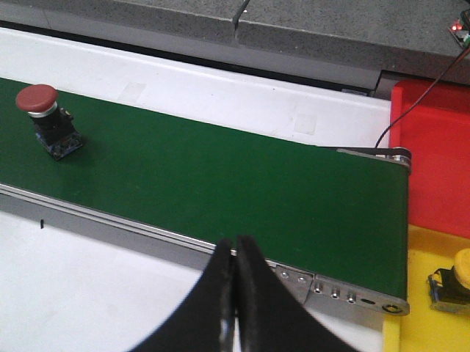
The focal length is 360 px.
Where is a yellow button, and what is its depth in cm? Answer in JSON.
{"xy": [463, 257], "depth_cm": 31.5}
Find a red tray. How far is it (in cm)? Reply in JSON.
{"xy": [435, 131], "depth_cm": 51.4}
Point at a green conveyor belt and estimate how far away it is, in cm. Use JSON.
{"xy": [324, 212], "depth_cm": 35.1}
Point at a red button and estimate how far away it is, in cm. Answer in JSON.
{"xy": [37, 98], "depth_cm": 34.1}
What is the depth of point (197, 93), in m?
0.578
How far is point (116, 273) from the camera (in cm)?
38.6
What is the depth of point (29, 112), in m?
0.340
